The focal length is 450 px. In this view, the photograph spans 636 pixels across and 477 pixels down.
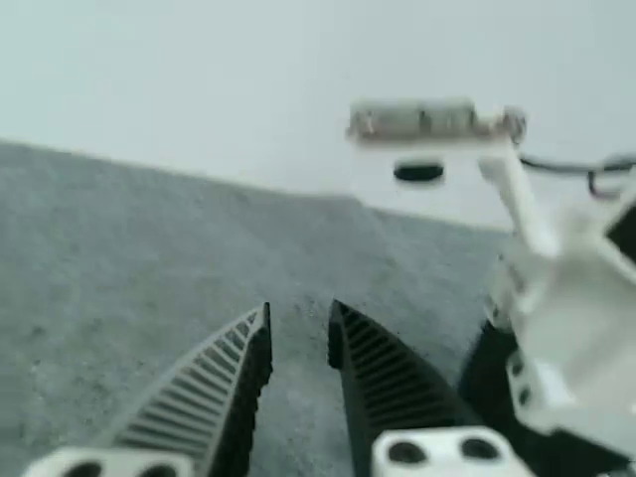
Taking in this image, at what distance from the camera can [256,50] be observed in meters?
0.410

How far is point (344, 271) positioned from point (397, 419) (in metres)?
0.333

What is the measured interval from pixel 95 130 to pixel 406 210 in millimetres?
371

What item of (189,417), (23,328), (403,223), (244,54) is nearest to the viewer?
(189,417)

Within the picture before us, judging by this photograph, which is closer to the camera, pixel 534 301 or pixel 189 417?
pixel 189 417

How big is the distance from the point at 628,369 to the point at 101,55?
0.408m

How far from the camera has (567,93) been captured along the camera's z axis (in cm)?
55.1

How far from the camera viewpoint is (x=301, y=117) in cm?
46.2

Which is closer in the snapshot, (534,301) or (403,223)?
(534,301)

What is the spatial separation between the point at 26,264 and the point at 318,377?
0.196 meters

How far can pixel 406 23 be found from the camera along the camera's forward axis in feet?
1.443

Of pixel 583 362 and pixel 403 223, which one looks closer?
pixel 583 362

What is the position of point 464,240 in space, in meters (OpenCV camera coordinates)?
(0.201, 0.001, 0.607)

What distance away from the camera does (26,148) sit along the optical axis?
384mm

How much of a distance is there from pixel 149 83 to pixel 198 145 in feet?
0.234

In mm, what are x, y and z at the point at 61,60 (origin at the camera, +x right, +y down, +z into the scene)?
(-206, -145, 363)

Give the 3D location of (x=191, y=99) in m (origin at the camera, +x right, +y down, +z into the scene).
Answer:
(-0.115, -0.130, 0.416)

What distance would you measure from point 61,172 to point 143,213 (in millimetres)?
78

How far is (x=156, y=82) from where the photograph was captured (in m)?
0.398

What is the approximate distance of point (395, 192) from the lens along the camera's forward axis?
1.847 ft

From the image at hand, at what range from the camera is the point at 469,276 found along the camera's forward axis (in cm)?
51.6

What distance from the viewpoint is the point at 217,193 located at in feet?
1.475

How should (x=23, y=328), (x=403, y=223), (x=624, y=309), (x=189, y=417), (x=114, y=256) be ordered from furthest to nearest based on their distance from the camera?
(x=403, y=223) → (x=114, y=256) → (x=23, y=328) → (x=624, y=309) → (x=189, y=417)
